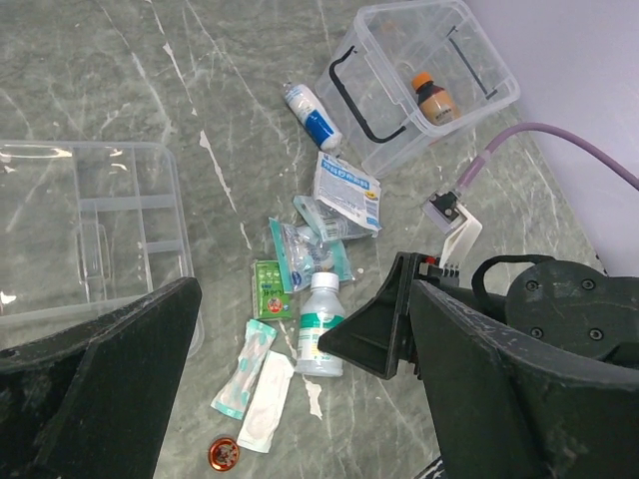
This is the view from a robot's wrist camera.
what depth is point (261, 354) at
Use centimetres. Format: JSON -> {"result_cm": 37.1}
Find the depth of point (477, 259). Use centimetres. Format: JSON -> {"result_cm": 55.4}
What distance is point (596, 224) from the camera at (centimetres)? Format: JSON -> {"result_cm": 72.8}
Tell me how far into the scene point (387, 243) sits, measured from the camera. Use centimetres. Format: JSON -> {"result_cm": 49.1}
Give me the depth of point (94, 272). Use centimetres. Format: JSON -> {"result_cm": 33.9}
